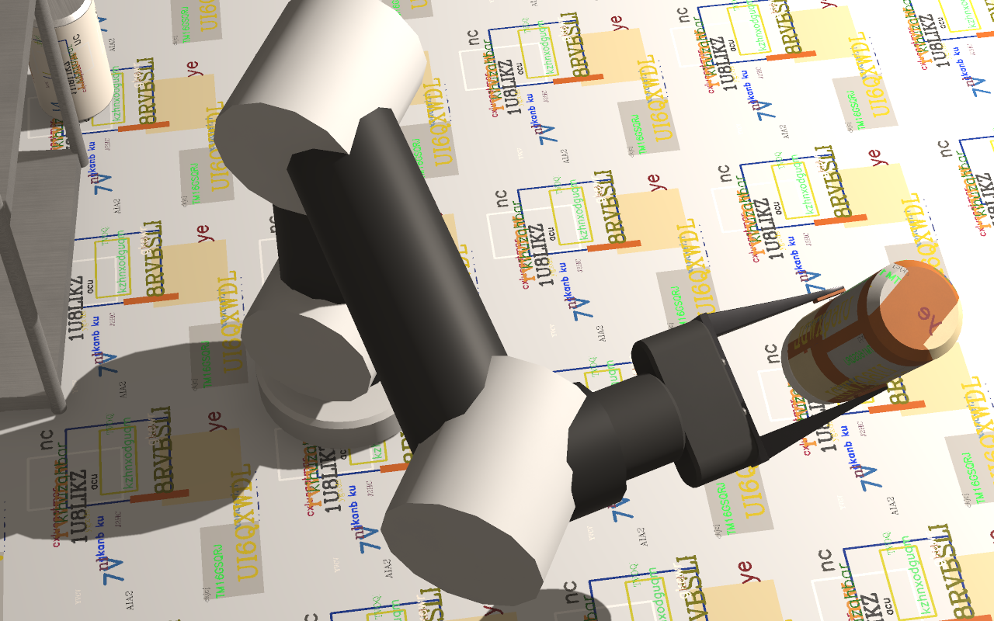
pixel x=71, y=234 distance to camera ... 174 centimeters
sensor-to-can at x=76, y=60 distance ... 177 centimeters
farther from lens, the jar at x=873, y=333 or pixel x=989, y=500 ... pixel x=989, y=500
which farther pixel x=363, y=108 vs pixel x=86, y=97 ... pixel x=86, y=97
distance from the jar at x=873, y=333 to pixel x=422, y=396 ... 28 centimeters
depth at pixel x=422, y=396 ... 128 centimeters
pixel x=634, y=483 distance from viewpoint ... 160 centimeters
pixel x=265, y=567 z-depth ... 156 centimeters
